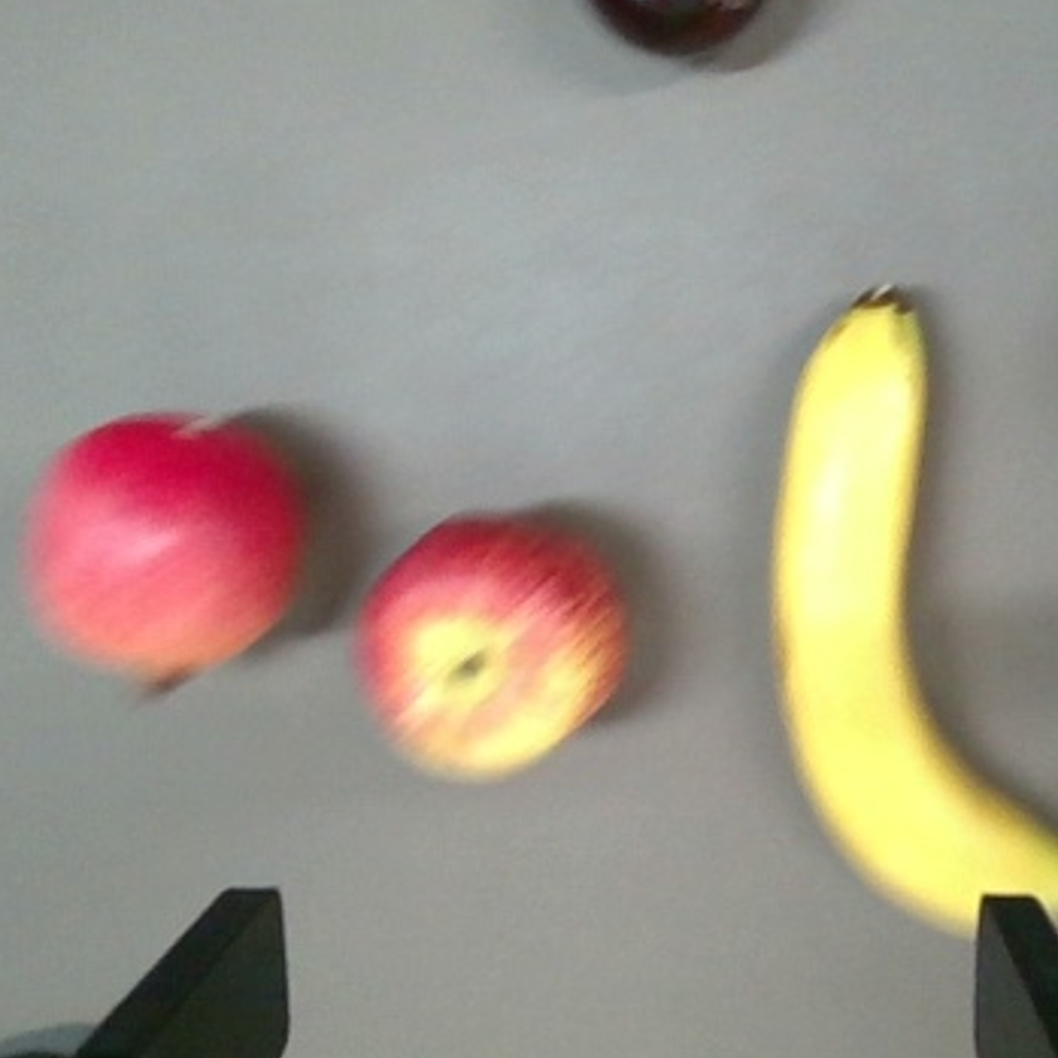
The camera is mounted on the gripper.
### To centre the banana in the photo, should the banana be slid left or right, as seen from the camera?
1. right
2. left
2

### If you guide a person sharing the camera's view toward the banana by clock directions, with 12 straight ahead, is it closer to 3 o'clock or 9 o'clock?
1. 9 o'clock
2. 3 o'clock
2

